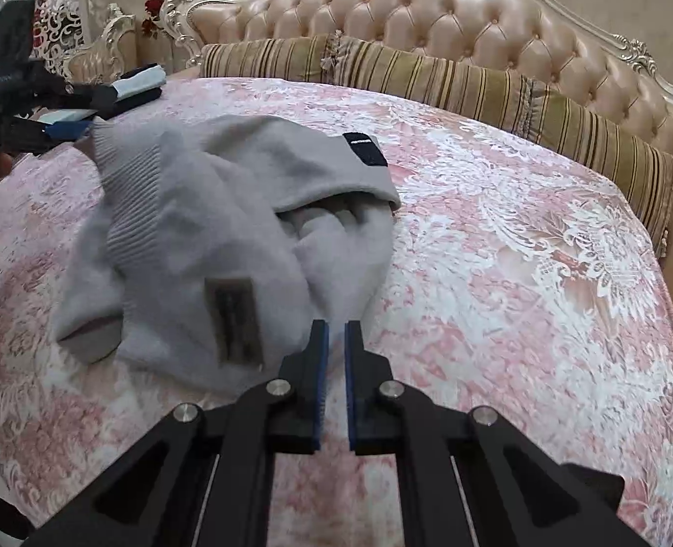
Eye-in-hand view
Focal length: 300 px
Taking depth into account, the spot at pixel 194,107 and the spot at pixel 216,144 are 34.9 cm apart.
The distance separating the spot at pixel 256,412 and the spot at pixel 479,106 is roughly 75.5 cm.
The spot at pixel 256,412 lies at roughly 6.9 cm from the camera.
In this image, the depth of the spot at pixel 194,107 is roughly 44.7 cm.
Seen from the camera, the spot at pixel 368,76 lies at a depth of 64.7 cm.
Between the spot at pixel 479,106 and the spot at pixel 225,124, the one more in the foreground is the spot at pixel 225,124.
